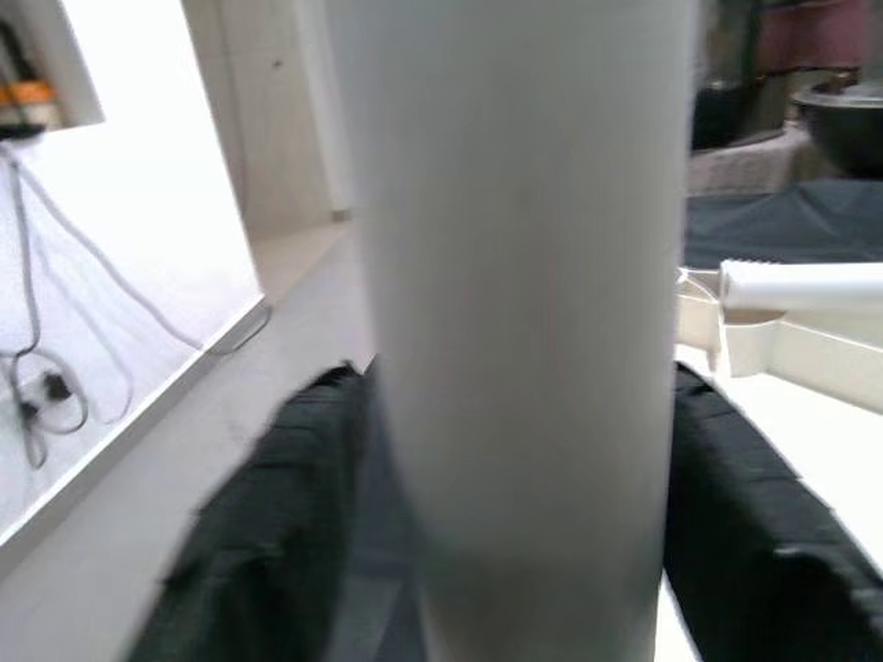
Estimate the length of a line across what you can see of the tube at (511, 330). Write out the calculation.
Actual span: about 3.6 cm
Edge pixels: (375, 330), (673, 330)
Span in pixels = 673 - 375 = 298 px
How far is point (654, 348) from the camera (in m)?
0.06
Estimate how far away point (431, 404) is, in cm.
6.7
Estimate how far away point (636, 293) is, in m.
0.06
